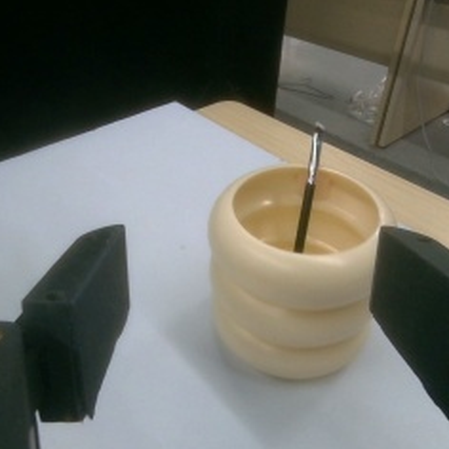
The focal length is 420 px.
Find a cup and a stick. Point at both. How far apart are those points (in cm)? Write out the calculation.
Cup: pixel (295, 282), depth ≈ 19.4 cm
Stick: pixel (305, 196), depth ≈ 25.0 cm
Offset across the image ≈ 4.7 cm
Depth offset = 25.0 - 19.4 = 5.6 cm
Distance = √(offset across the image² + depth offset²) = √(4.7² + 5.6²) = 7.3 cm
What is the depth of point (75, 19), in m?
0.914
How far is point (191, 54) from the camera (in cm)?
124.6
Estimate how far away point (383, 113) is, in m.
1.727
